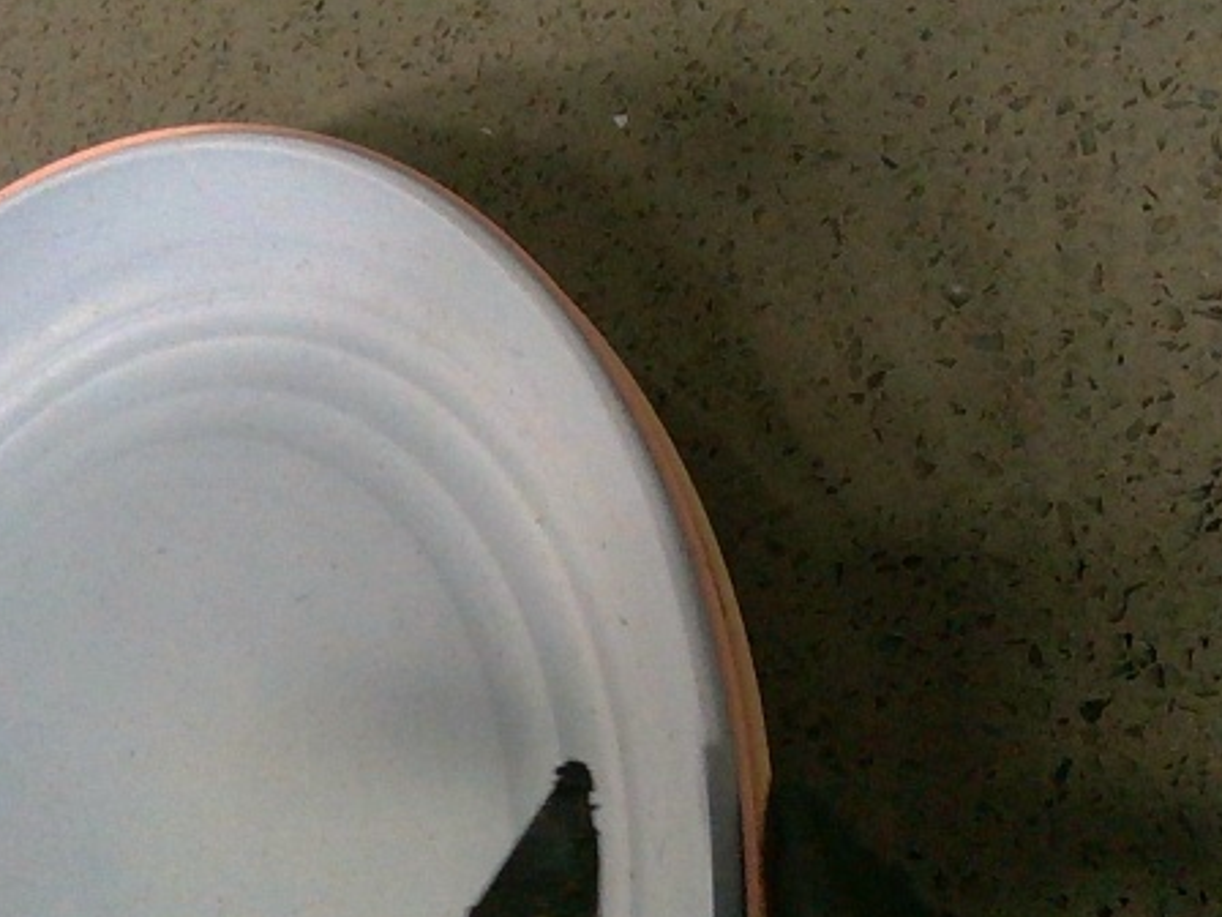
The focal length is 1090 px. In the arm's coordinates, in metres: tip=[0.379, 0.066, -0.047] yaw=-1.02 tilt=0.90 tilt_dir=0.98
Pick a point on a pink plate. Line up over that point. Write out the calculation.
Pink plate: at (710, 582)
Going straight down, the gripper lands at: (669, 813)
Offset right in the picture ≈ 0.002 m
Offset up in the picture ≈ 0.023 m
Picture right, in the arm's axes = (cos(yaw), sin(yaw)) = (cos(-1.02), sin(-1.02)) = (0.523, -0.852)
Picture up, in the arm's axes = (-sin(yaw), cos(yaw)) = (0.852, 0.523)
Move = offset right × picture right + offset up × picture up = 0.002 × (0.523, -0.852) + 0.023 × (0.852, 0.523) = (0.021, 0.010) m
Goal = tip + move = (0.379, 0.066) + (0.021, 0.010) = (0.400, 0.076) m
Distance to move = √(0.021² + 0.010²) = 0.023 m
Already lined up (within 0.02 m)? 0.023 ≥ 0.02, so no
